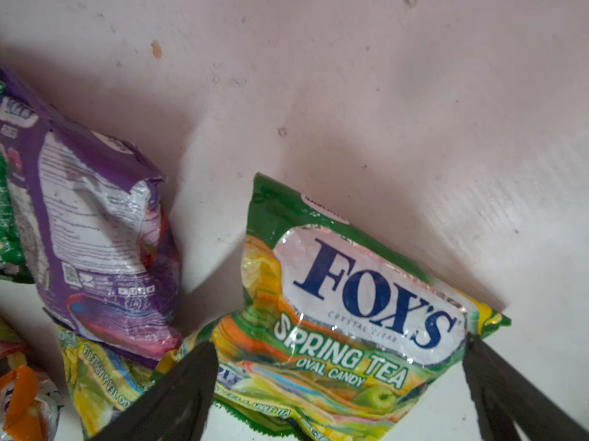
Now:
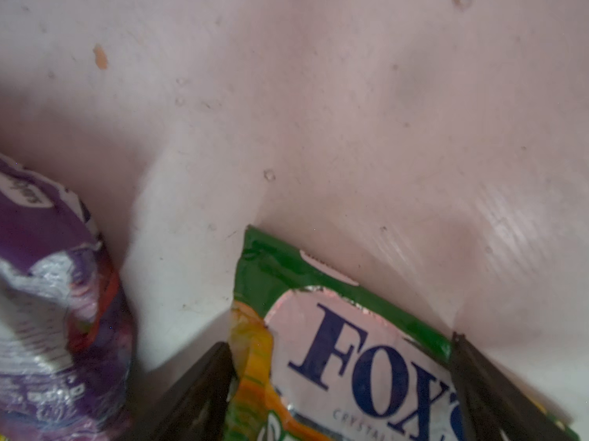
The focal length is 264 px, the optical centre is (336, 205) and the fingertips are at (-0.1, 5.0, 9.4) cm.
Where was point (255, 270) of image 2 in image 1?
[263, 211]
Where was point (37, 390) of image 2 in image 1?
[124, 286]
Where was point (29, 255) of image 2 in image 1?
[129, 180]
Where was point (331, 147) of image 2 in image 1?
[326, 108]
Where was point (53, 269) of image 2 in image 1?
[135, 199]
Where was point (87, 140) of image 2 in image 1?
[145, 111]
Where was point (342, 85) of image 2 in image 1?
[331, 63]
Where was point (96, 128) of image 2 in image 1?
[152, 102]
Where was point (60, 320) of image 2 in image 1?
[134, 242]
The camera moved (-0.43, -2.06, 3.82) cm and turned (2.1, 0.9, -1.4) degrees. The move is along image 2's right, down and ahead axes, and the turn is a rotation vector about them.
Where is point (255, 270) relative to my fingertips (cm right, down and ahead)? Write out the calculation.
In image 1: (263, 211)
Lens distortion: small, but non-square pixels can throw off triangulation
Estimated depth ≈ 8.9 cm
Right of the camera = (x - centre x) · depth / focal length = (255 - 336) · 8.9 / 264 = -2.7 cm
Down from the camera = (y - centre y) · depth / focal length = (270 - 205) · 8.9 / 264 = 2.2 cm
Offset = (right, down, depth) - fingertips = (-2.7, 2.2, 8.9) - (-0.1, 5.0, 9.4) = (-2.6, -2.8, -0.5) cm
If I closed now, would that point be between the fingertips? no
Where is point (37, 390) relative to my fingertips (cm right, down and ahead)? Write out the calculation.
In image 1: (124, 286)
Lens distortion: small
Corrected for the turn = (124, 286) rotated by (-2.1, -0.9, 1.4) degrees = (112, 292)
Parallax in y = 292 - 390 = -98 px
Pixels from centre = 292 - 205 = 87 px
Depth = (focal length · move down - pixels from centre · move ahead) / parallax = (264 · (-2.06) - 87 · 3.82) / (-98) = (-543.84 - 332.34) / (-98) = -876.18 / (-98) = 8.9 cm
Right of the camera ≈ -10.2 cm
Down from the camera ≈ 5.9 cm
Offset = (right, down, depth) - fingertips = (-10.2, 5.9, 8.9) - (-0.1, 5.0, 9.4) = (-10.1, 0.9, -0.5) cm
If I closed now, would that point be between the fingertips? no
